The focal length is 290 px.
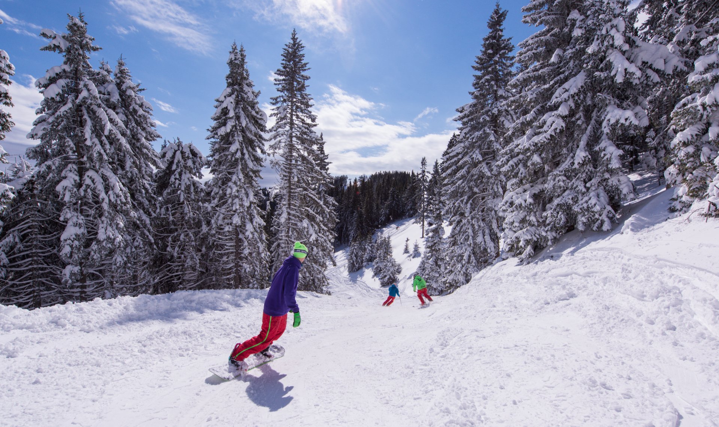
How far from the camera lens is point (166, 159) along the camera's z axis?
1733 centimetres

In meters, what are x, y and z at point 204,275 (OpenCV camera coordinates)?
(-9.95, 3.96, 18.66)

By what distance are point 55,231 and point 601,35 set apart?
2430cm

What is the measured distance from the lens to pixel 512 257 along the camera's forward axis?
12.8 meters

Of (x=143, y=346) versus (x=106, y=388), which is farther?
(x=143, y=346)

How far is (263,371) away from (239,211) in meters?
12.4

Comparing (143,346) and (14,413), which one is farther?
(143,346)

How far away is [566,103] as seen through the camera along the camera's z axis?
412 inches

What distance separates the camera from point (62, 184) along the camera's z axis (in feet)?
41.2

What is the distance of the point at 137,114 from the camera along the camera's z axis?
1753cm

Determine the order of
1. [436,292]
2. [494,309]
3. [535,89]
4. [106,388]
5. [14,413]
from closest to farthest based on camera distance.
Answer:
[14,413]
[106,388]
[494,309]
[535,89]
[436,292]

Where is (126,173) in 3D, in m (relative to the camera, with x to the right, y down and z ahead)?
(-12.56, -2.13, 15.62)

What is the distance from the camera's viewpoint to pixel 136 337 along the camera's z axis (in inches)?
237

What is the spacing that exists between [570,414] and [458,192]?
1673 centimetres

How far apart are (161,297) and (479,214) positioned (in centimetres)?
1605

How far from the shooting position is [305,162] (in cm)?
1983

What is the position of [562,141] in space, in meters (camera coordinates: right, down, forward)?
(7.80, -2.77, 11.15)

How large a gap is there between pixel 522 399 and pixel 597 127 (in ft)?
35.4

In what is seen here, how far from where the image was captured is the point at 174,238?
1731 cm

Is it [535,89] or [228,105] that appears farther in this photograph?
[228,105]

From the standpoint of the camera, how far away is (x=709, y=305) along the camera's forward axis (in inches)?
175

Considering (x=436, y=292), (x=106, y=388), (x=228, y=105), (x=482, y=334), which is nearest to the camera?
(x=106, y=388)

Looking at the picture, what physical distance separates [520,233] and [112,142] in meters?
20.0
